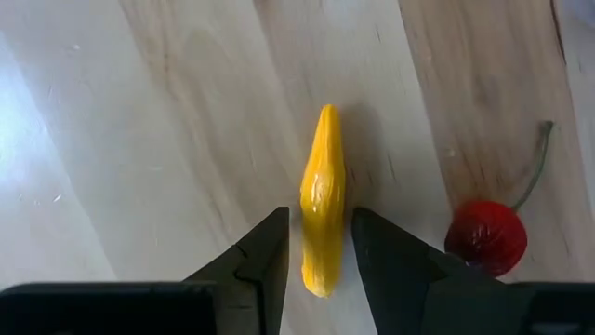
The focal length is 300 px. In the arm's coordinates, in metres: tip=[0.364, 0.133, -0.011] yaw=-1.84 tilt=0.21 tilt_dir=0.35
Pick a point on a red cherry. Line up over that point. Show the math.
Red cherry: pixel (486, 236)
Going straight down, the gripper lands at: (327, 222)
Gap right in the image: about 0.049 m
Gap up in the image: about 0.001 m
Image right, in the arm's axes = (cos(yaw), sin(yaw)) = (cos(-1.84), sin(-1.84)) = (-0.266, -0.964)
Image up, in the arm's axes = (-sin(yaw), cos(yaw)) = (0.964, -0.266)
Move = gap right * image right + gap up * image up = 0.049 * (-0.266, -0.964) + 0.001 * (0.964, -0.266) = (-0.012, -0.048) m
Goal = tip + move = (0.364, 0.133) + (-0.012, -0.048) = (0.352, 0.085) m
Distance to move = sqrt((-0.012)^2 + (-0.048)^2) = 0.049 m
Lined up to begin with (within 0.02 m)? 0.049 >= 0.02, so no
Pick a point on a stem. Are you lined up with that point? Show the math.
Stem: pixel (548, 125)
Going straight down, the gripper lands at: (327, 222)
Gap right in the image: about 0.070 m
Gap up in the image: about 0.036 m
Image right, in the arm's axes = (cos(yaw), sin(yaw)) = (cos(-1.84), sin(-1.84)) = (-0.266, -0.964)
Image up, in the arm's axes = (-sin(yaw), cos(yaw)) = (0.964, -0.266)
Move = gap right * image right + gap up * image up = 0.070 * (-0.266, -0.964) + 0.036 * (0.964, -0.266) = (0.016, -0.077) m
Goal = tip + move = (0.364, 0.133) + (0.016, -0.077) = (0.380, 0.056) m
Distance to move = sqrt(0.016^2 + (-0.077)^2) = 0.079 m
Lined up (within 0.02 m)? 0.079 >= 0.02, so no
